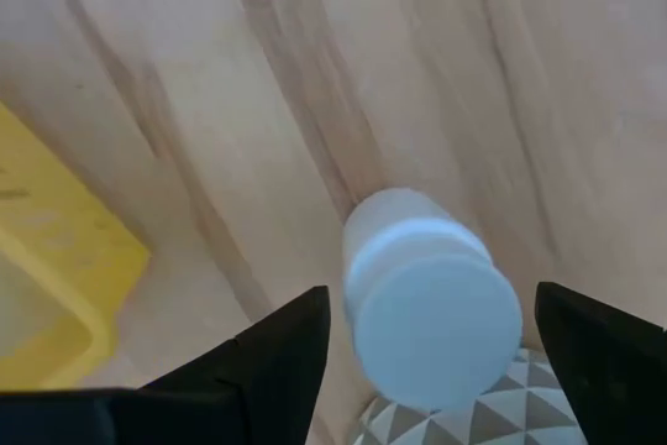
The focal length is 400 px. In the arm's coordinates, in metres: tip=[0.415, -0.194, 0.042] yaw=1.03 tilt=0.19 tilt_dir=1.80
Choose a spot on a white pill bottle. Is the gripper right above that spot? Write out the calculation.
White pill bottle: pixel (426, 297)
Spot straight below the gripper: (430, 296)
Offset right in the image ≈ -0.009 m
Offset up in the image ≈ 0.012 m
Image right, in the arm's axes = (cos(yaw), sin(yaw)) = (cos(1.03), sin(1.03)) = (0.515, 0.857)
Image up, in the arm's axes = (-sin(yaw), cos(yaw)) = (-0.857, 0.515)
Move = offset right × image right + offset up × image up = -0.009 × (0.515, 0.857) + 0.012 × (-0.857, 0.515) = (-0.015, -0.002) m
Goal = tip + move = (0.415, -0.194) + (-0.015, -0.002) = (0.400, -0.196) m
Length of the move = √((-0.015)² + (-0.002)²) = 0.015 m
Lined up (within 0.02 m)? 0.015 < 0.02, so yes
